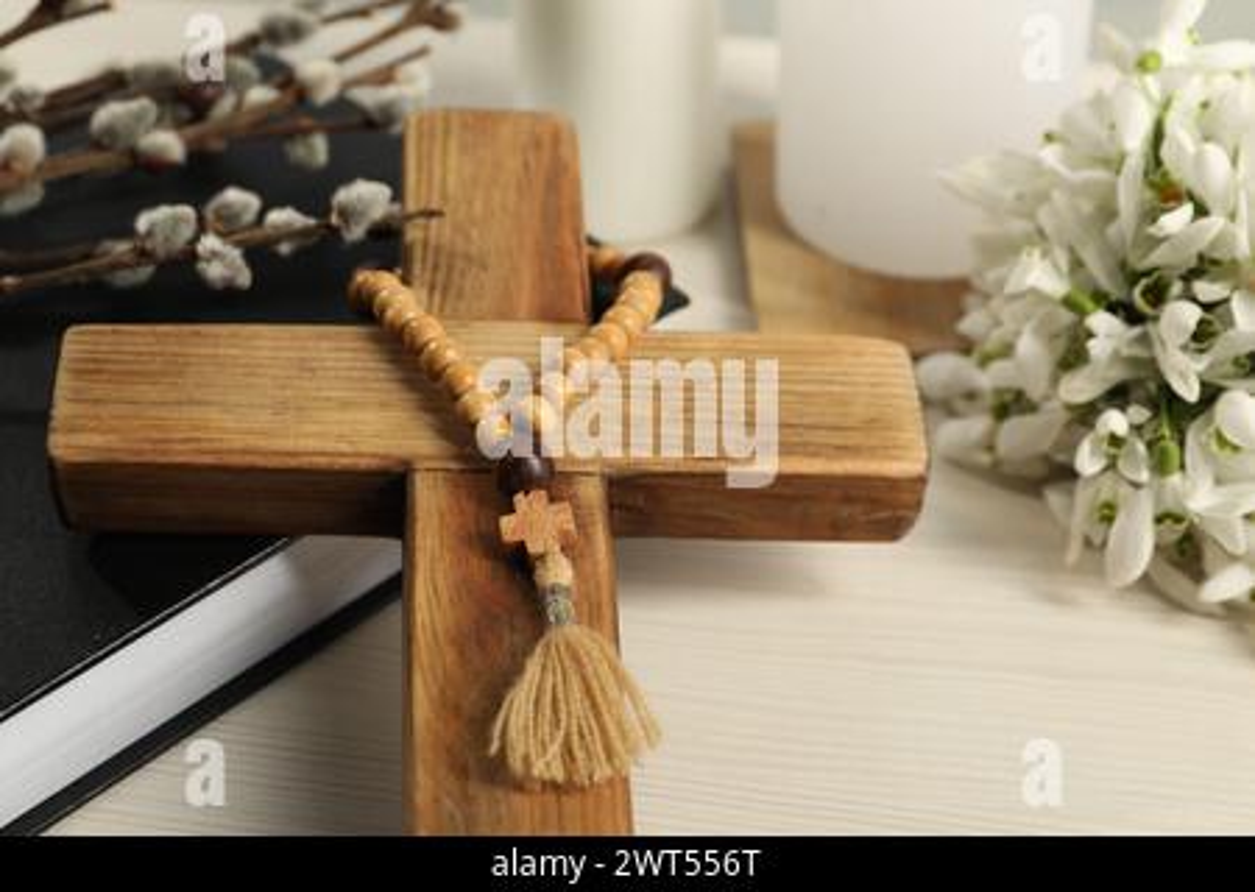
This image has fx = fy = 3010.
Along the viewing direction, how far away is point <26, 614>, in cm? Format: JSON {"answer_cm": 60.3}
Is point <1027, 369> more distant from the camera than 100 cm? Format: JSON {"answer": false}
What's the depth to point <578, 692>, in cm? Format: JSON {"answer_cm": 57.0}
